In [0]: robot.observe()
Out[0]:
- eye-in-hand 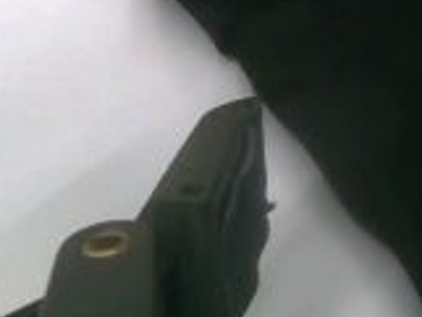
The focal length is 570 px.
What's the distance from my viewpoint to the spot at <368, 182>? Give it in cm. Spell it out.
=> Twelve centimetres
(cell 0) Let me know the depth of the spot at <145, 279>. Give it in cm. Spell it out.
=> Six centimetres
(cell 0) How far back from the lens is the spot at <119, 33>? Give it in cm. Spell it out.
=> Seventeen centimetres
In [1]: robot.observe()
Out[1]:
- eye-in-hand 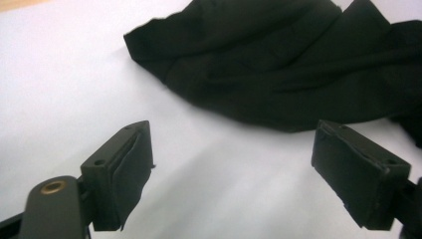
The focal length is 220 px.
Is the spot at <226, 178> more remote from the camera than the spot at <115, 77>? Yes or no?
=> No
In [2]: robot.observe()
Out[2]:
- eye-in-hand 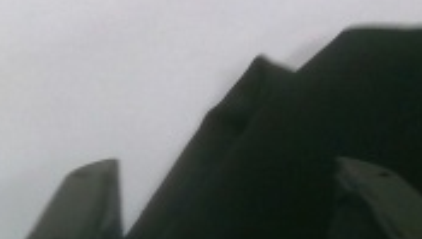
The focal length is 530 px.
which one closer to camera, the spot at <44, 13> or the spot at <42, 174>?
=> The spot at <42, 174>
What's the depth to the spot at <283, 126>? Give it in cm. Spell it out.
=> Fourteen centimetres
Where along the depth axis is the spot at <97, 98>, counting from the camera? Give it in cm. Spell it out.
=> Fifteen centimetres
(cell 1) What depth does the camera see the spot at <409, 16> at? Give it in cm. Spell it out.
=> Twenty-six centimetres
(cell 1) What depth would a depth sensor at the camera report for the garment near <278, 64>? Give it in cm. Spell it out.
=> Eighteen centimetres
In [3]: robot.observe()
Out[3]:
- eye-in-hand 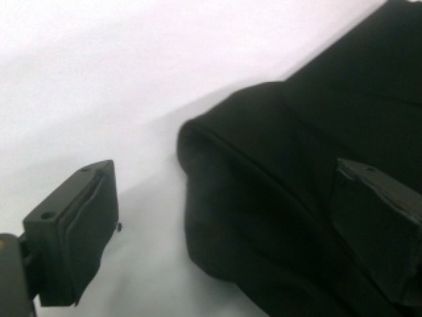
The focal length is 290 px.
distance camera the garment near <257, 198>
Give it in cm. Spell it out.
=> Ten centimetres
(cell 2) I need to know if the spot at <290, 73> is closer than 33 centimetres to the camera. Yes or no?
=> Yes
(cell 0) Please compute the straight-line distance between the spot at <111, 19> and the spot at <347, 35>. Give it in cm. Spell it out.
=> Seven centimetres
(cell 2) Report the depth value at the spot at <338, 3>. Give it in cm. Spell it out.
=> Nineteen centimetres
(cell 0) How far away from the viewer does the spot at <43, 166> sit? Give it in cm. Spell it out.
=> Fifteen centimetres
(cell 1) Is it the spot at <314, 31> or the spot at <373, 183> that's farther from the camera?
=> The spot at <314, 31>
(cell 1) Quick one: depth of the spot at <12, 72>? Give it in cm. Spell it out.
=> Seventeen centimetres
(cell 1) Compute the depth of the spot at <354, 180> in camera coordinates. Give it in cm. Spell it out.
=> Seven centimetres
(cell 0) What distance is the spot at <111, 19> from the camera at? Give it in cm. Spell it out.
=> Seventeen centimetres
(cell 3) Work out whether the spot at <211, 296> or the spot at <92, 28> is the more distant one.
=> The spot at <92, 28>
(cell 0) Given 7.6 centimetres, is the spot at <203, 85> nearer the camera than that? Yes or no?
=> No
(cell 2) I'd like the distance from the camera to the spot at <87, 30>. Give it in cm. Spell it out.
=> Seventeen centimetres
